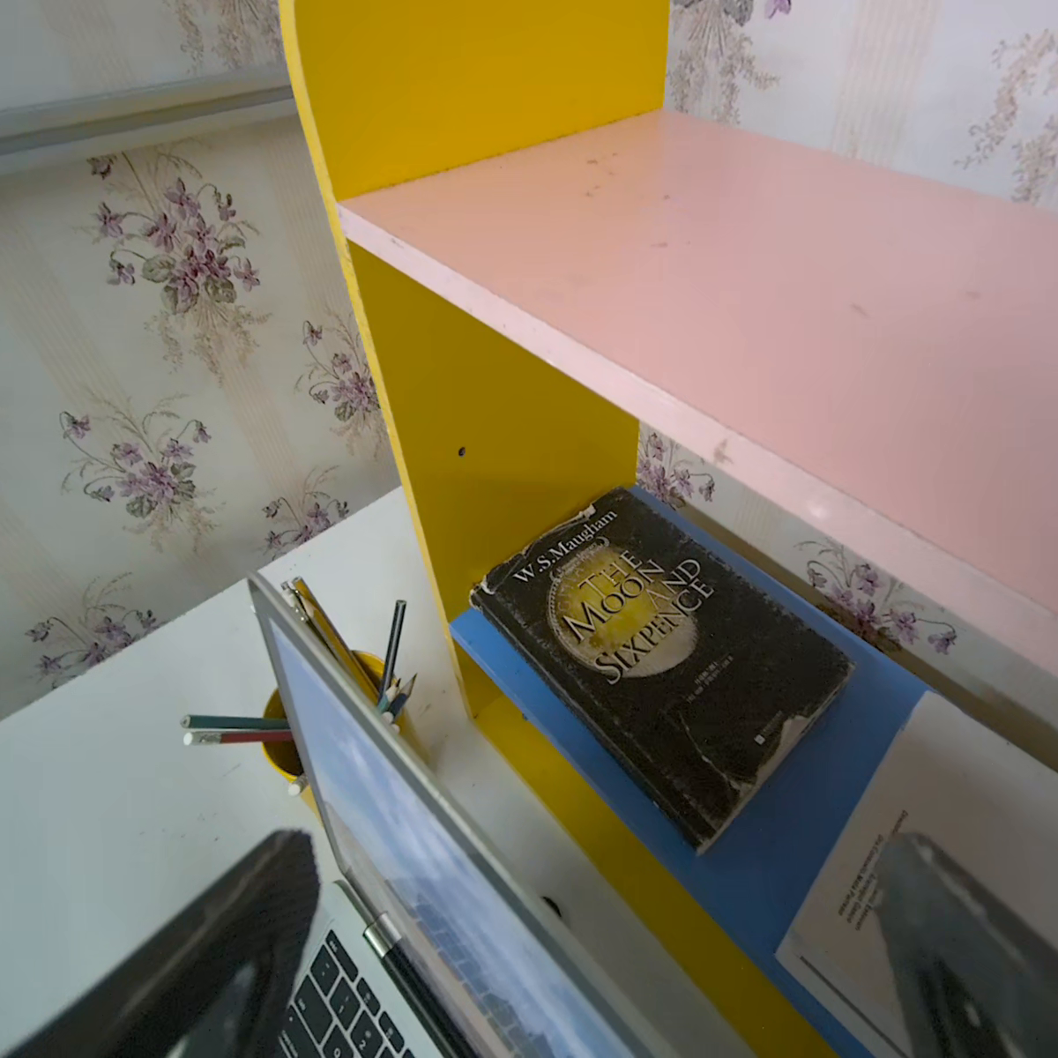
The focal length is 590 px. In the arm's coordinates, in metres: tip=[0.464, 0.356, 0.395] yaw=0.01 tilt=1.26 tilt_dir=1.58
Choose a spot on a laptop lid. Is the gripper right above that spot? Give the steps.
Laptop lid: pixel (522, 989)
Spot straight below the gripper: (585, 943)
Error right in the picture: about -0.017 m
Error up in the picture: about -0.001 m
Picture right, in the arm's axes = (cos(yaw), sin(yaw)) = (cos(0.01), sin(0.01)) = (1.000, 0.010)
Picture up, in the arm's axes = (-sin(yaw), cos(yaw)) = (-0.010, 1.000)
Move = error right * picture right + error up * picture up = -0.017 * (1.000, 0.010) + (-0.001) * (-0.010, 1.000) = (-0.017, -0.001) m
New position = tip + move = (0.464, 0.356) + (-0.017, -0.001) = (0.447, 0.355) m
Distance to move = sqrt((-0.017)^2 + (-0.001)^2) = 0.017 m
Lined up (within 0.02 m)? 0.017 < 0.02, so yes
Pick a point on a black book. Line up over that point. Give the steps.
Black book: pixel (698, 677)
Spot straight below the gripper: (585, 943)
Error right in the picture: about 0.072 m
Error up in the picture: about 0.175 m
Picture right, in the arm's axes = (cos(yaw), sin(yaw)) = (cos(0.01), sin(0.01)) = (1.000, 0.010)
Picture up, in the arm's axes = (-sin(yaw), cos(yaw)) = (-0.010, 1.000)
Move = error right * picture right + error up * picture up = 0.072 * (1.000, 0.010) + 0.175 * (-0.010, 1.000) = (0.070, 0.176) m
New position = tip + move = (0.464, 0.356) + (0.070, 0.176) = (0.534, 0.532) m
Distance to move = sqrt(0.070^2 + 0.176^2) = 0.189 m
Already lined up (within 0.02 m)? 0.189 >= 0.02, so no
